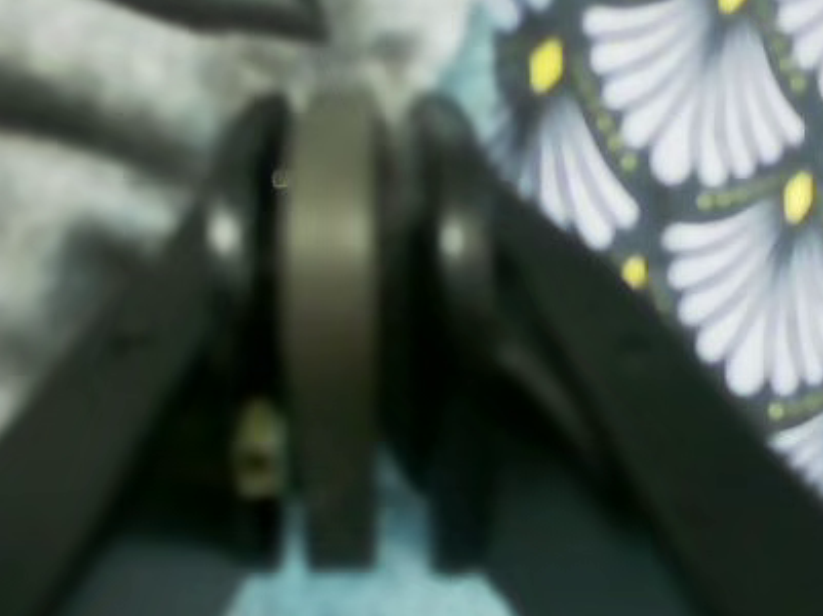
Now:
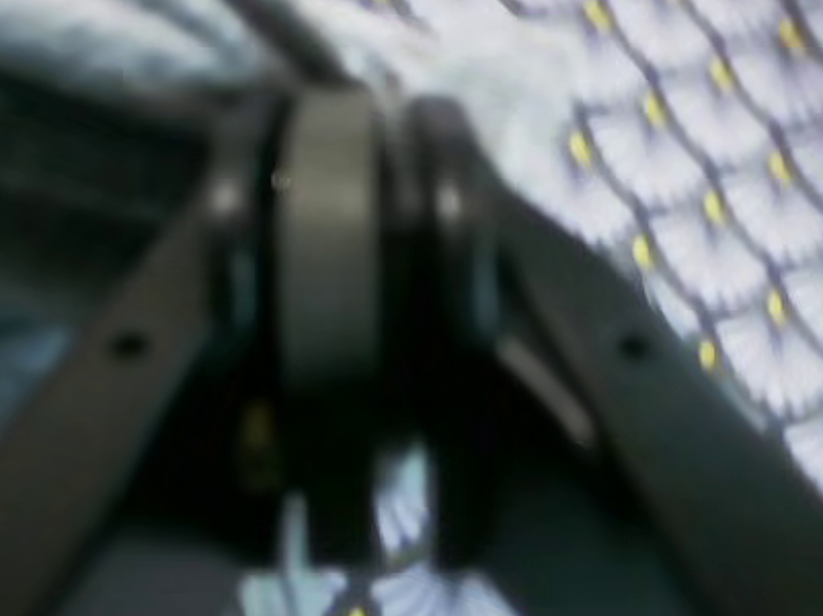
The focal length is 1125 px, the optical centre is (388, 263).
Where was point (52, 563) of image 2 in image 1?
on the gripper
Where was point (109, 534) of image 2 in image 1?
on the gripper
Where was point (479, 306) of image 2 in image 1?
on the gripper
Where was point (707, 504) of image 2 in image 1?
on the gripper
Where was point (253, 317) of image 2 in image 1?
on the gripper
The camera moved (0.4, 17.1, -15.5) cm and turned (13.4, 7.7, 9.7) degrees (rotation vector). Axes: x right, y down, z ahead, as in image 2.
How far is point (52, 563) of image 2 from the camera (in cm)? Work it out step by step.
Same point in image 1: it moves with the camera, so can't triangulate
Estimated depth: about 6.4 cm
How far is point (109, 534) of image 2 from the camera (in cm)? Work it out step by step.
Same point in image 1: it moves with the camera, so can't triangulate
Estimated depth: about 6.8 cm
